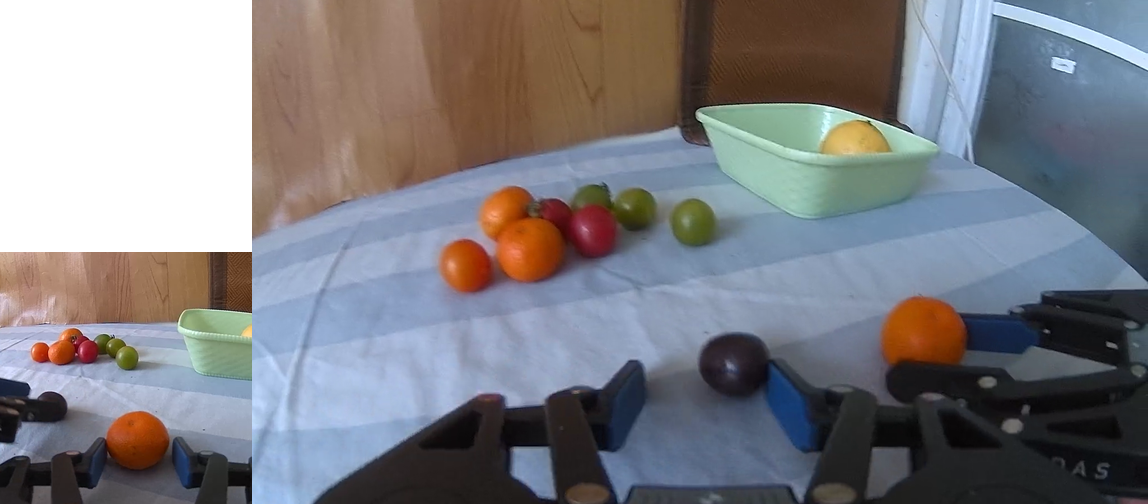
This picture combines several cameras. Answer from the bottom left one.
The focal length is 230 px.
**Question:** From the camera's point of view, how much farther is the wood-grain panel seen at [87, 252] than the largest seen at [61, 353] in centimeters?
**Answer:** 20.5 cm

**Question:** The mandarin seen at [138, 440] is how far from the camera in centimeters?
**Answer:** 12.6 cm

**Question:** If I'm looking through this camera, how far away is the point at [170, 482] in centimeters?
**Answer:** 13.6 cm

